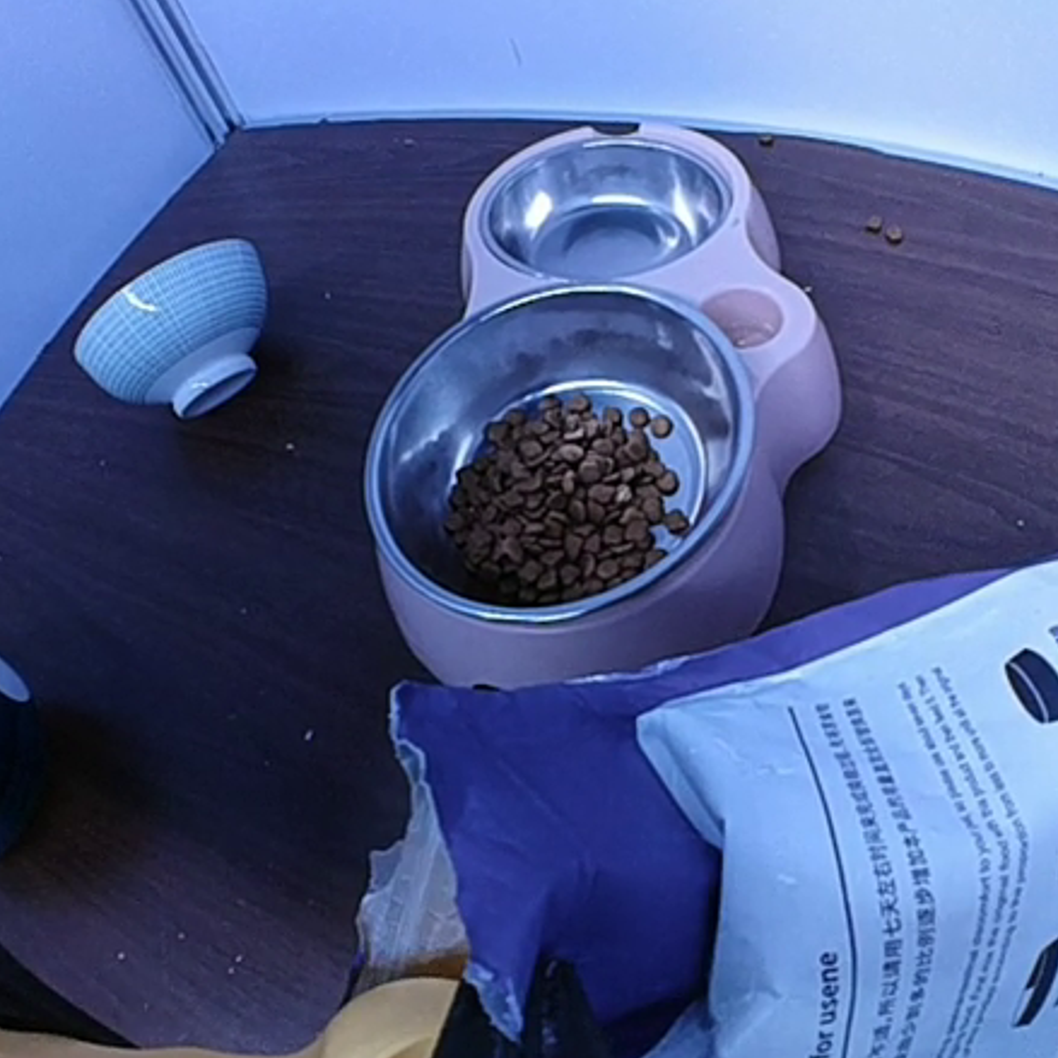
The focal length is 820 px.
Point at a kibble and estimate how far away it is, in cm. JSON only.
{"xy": [557, 516], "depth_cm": 29.2}
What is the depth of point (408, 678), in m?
0.321
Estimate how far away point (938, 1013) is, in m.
0.100
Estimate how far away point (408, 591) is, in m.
0.273
